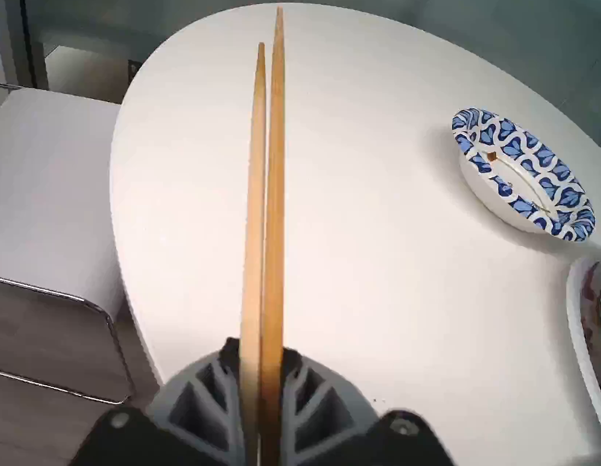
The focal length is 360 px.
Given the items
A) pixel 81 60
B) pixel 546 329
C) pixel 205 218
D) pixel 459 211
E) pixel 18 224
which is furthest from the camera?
pixel 81 60

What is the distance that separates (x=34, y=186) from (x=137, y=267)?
484 millimetres

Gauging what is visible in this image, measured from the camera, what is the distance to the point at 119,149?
24.8 centimetres

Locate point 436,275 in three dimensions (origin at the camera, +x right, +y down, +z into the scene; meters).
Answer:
(0.105, 0.031, 0.275)

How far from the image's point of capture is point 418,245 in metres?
0.29

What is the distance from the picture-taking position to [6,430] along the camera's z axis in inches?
24.99

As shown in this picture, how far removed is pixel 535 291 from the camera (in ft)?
1.00

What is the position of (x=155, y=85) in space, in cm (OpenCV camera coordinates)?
(-13.0, -13.6, 31.0)

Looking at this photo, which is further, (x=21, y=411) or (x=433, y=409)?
(x=21, y=411)

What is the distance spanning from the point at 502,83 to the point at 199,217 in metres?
0.68

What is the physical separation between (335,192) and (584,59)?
3.065ft

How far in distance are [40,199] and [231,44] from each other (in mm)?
392

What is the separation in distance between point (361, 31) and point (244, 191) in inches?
17.51

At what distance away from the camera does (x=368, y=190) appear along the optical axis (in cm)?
31.1

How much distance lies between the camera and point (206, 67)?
1.164 feet

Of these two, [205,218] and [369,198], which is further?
[369,198]

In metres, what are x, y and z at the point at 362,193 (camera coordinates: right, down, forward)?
(0.053, -0.034, 0.306)

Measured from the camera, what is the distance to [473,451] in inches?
7.65

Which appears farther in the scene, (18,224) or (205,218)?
(18,224)

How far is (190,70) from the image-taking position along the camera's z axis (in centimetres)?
34.2

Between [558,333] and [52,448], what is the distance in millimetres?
947

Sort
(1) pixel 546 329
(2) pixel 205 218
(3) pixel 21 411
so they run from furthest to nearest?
(3) pixel 21 411
(1) pixel 546 329
(2) pixel 205 218

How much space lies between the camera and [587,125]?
942 mm
